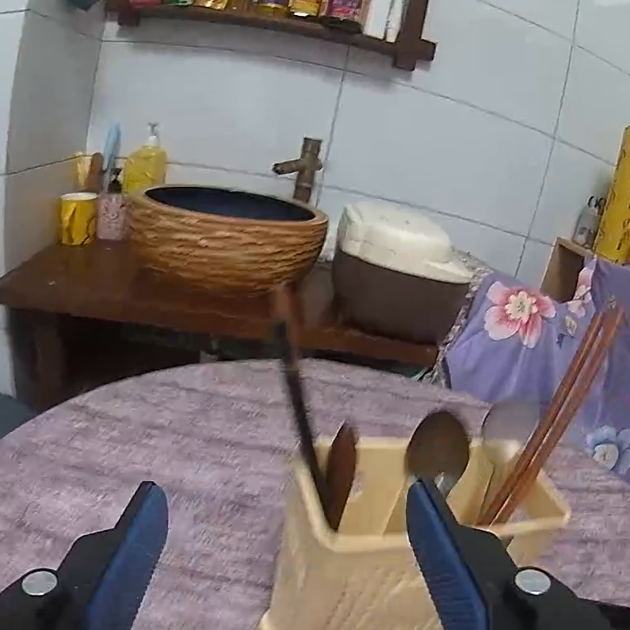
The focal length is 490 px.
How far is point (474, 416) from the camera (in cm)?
60.0
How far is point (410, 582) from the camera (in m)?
0.210
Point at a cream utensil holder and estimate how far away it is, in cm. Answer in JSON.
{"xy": [349, 608], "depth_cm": 21.4}
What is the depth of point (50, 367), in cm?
82.0
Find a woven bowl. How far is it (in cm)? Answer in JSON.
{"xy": [217, 239], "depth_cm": 74.4}
